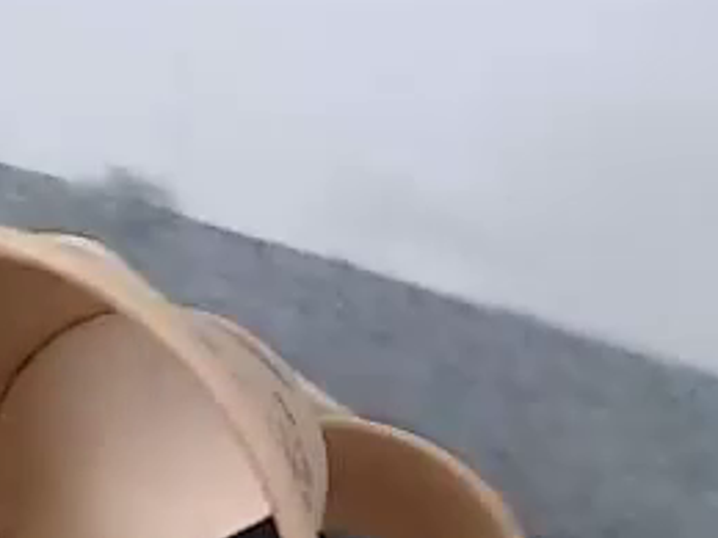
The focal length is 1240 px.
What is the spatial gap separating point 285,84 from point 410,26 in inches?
2.35

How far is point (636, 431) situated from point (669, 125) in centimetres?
11.4

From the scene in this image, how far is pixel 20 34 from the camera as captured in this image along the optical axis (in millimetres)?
498

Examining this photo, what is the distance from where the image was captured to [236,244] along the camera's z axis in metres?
0.498

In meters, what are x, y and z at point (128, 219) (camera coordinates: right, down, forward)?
(-0.092, -0.020, 0.499)

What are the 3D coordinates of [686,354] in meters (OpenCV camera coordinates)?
(0.129, 0.034, 0.486)

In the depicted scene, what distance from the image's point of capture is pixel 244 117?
493 mm

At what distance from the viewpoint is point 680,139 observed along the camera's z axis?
1.433ft

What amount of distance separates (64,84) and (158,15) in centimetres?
6.0

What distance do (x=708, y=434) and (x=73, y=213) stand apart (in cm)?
26.1

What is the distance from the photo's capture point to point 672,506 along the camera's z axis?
1.441 feet

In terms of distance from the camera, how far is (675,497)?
0.442m

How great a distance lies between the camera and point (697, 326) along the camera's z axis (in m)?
0.493

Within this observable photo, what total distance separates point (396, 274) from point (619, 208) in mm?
94

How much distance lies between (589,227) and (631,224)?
1.6 centimetres

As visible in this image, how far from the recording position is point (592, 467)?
446 millimetres

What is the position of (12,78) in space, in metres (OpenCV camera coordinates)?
(-0.141, -0.077, 0.515)

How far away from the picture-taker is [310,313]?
47.9 centimetres
